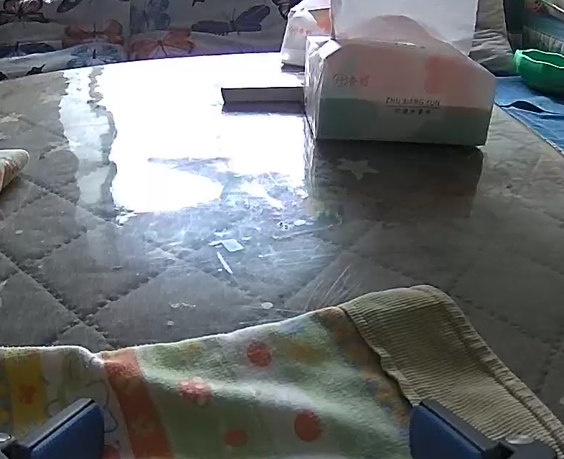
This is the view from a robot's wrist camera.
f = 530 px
From this vantage point, how far off is the spot at (377, 358)?
(A) 17.8 cm (B) 2.5 cm (C) 9.3 cm (D) 4.8 cm
Answer:
A
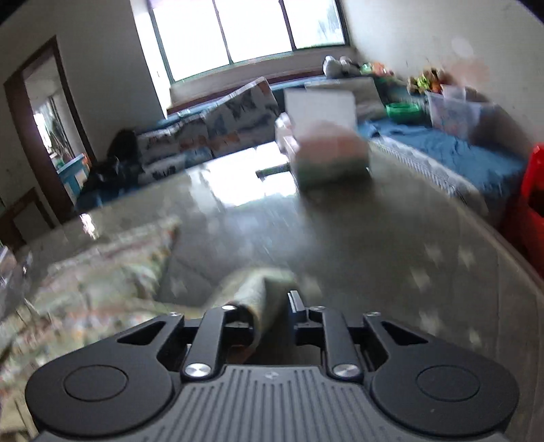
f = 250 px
From this vantage point, how far off is the spot at (265, 175)?
(A) 122.1 cm (B) 44.0 cm (C) 73.3 cm (D) 203.5 cm
Answer:
B
